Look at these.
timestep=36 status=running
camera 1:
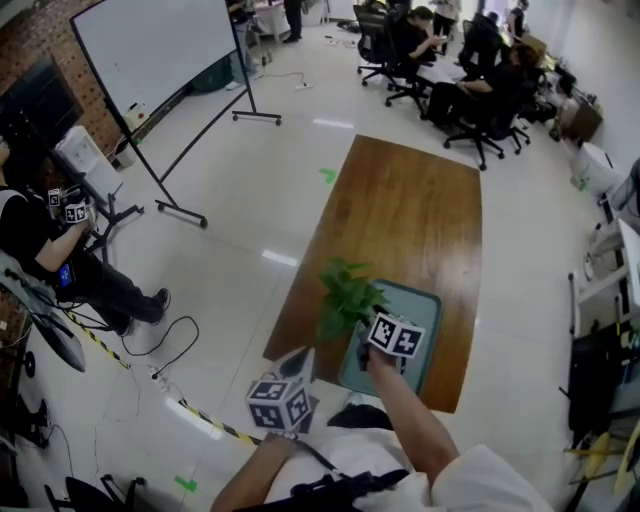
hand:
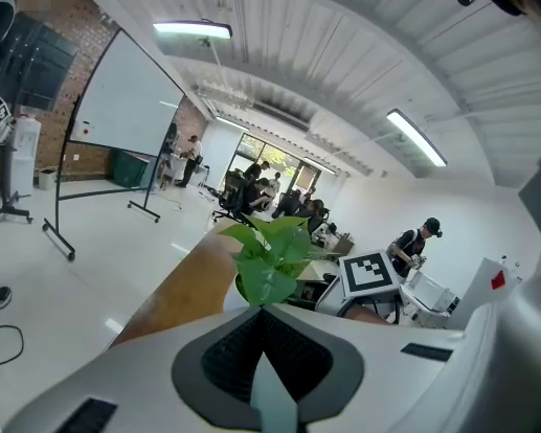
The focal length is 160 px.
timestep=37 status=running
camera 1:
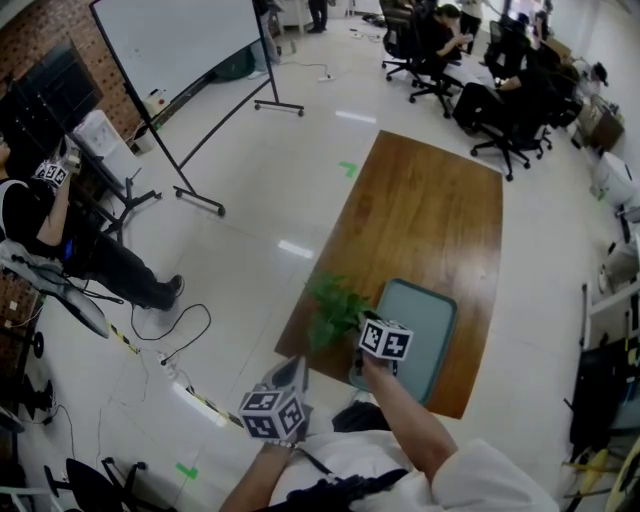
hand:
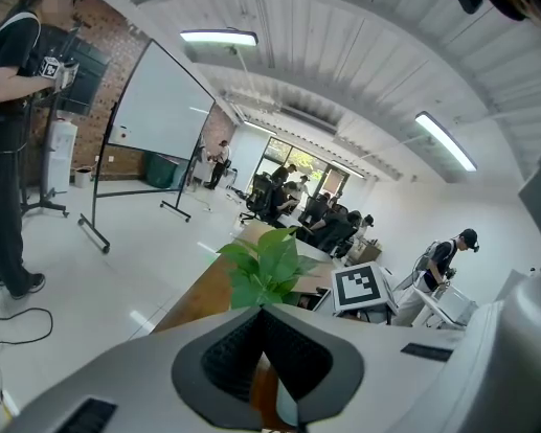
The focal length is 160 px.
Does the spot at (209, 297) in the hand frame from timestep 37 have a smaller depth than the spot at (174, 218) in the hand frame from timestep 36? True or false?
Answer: true
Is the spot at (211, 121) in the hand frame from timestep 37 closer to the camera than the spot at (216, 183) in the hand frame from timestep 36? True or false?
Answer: true
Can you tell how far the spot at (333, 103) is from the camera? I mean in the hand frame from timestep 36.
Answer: about 2.43m
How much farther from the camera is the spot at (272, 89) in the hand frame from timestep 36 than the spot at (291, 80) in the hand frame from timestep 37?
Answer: 0.49m
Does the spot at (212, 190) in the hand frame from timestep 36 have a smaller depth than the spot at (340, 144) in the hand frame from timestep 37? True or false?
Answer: false
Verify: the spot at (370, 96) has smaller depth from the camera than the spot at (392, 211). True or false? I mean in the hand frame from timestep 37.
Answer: true
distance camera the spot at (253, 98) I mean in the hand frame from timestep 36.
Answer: about 3.46m
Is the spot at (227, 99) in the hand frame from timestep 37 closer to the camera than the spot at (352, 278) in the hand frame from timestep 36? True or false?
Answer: false
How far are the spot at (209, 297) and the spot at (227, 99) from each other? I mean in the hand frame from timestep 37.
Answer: about 5.01m
